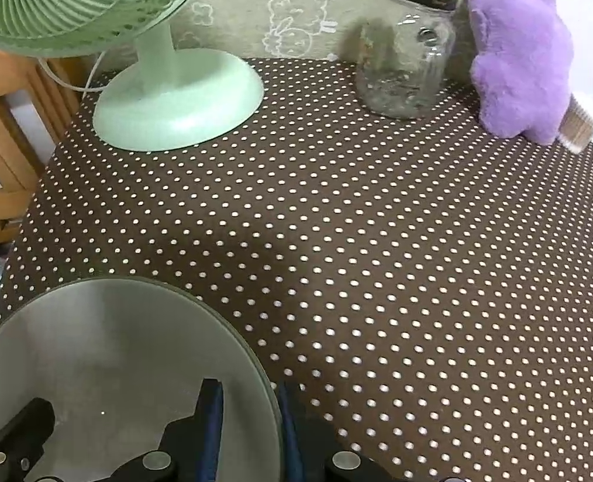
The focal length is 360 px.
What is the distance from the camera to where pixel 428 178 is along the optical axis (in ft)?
0.959

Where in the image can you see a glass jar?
[409, 58]

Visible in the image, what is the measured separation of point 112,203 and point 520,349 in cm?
32.1

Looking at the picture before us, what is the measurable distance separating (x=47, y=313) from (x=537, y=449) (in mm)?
289

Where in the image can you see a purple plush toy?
(520, 46)

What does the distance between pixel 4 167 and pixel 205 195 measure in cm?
43.7

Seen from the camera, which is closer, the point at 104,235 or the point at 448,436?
the point at 448,436

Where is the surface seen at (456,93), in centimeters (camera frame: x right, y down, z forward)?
(19.7, -18.4, 38.6)

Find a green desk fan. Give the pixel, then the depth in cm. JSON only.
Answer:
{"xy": [169, 99], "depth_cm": 29.9}

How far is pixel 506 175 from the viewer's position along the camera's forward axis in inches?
12.24

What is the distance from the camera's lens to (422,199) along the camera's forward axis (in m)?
0.277

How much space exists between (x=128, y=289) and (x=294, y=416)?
7.1 cm

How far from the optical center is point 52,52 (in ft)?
0.601

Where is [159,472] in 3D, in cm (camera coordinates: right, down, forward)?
(-2.9, 4.9, 6.2)

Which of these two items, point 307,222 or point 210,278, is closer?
point 210,278

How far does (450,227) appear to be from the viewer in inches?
10.37

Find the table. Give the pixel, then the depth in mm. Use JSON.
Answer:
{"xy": [427, 280], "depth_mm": 235}

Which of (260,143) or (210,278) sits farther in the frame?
(260,143)

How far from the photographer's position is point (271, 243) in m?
0.242

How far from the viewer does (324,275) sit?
0.231 meters

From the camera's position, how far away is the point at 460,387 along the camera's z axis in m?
0.195
